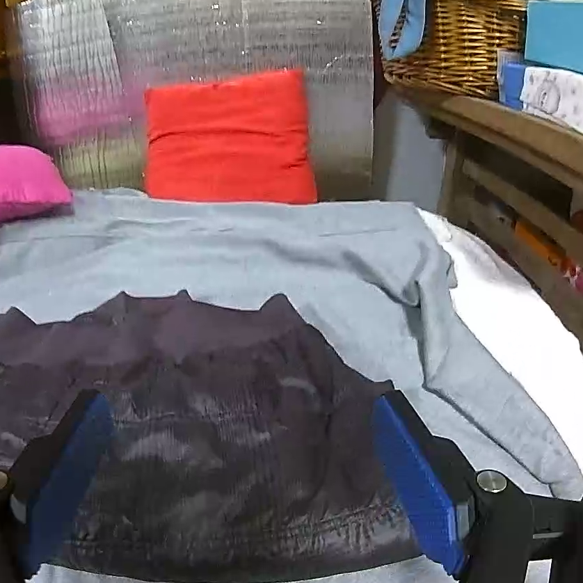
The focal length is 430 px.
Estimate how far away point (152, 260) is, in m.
0.684
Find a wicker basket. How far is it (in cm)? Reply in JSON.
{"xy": [471, 24], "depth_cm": 54.7}
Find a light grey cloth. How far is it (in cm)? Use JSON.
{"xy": [362, 272], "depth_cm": 58.5}
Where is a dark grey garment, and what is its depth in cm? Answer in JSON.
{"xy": [238, 469], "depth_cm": 28.4}
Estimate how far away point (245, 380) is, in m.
0.367
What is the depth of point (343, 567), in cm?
23.8
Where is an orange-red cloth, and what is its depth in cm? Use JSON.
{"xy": [231, 140], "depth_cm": 96.2}
